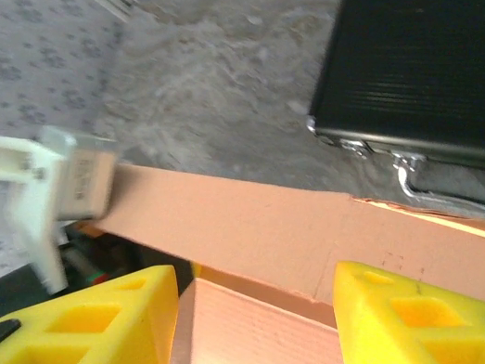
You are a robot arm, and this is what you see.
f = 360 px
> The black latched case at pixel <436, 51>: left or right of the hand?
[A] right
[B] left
A
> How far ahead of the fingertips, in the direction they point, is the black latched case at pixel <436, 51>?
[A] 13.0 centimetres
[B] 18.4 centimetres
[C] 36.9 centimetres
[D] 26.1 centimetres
D
